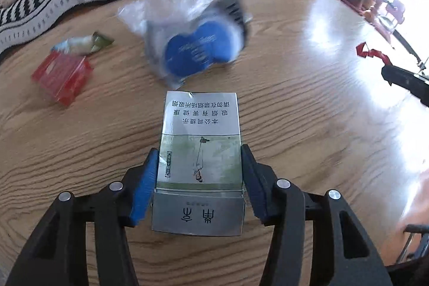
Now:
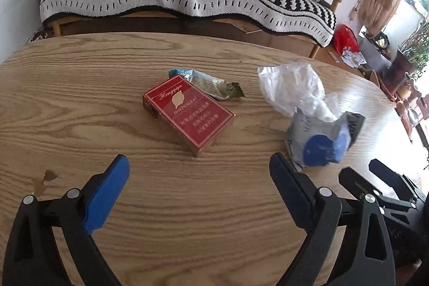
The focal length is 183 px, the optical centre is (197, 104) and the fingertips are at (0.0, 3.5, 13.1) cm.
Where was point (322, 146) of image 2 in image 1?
[181, 48]
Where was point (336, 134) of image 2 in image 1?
[197, 27]
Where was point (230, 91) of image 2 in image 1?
[94, 42]
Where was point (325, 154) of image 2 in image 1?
[190, 55]
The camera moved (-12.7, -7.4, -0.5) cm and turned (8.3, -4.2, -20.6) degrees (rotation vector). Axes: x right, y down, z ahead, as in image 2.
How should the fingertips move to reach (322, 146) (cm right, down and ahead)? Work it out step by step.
In image 1: (181, 48)
Lens distortion: too large to triangulate
Depth by eye ~ 16.5 cm
Right of the camera ~ 14.0 cm
Down from the camera ~ 4.7 cm
Offset = (right, down, depth) - fingertips = (14.0, 4.7, 16.5) - (0.0, 3.5, 13.1) = (14.0, 1.2, 3.4) cm
Is that point where the fingertips would close? no
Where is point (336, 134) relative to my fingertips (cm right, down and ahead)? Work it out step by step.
In image 1: (197, 27)
Lens distortion: too large to triangulate
Depth by eye ~ 16.0 cm
Right of the camera ~ 15.7 cm
Down from the camera ~ 3.4 cm
Offset = (right, down, depth) - fingertips = (15.7, 3.4, 16.0) - (0.0, 3.5, 13.1) = (15.7, -0.1, 2.9) cm
Is that point where the fingertips would close? no
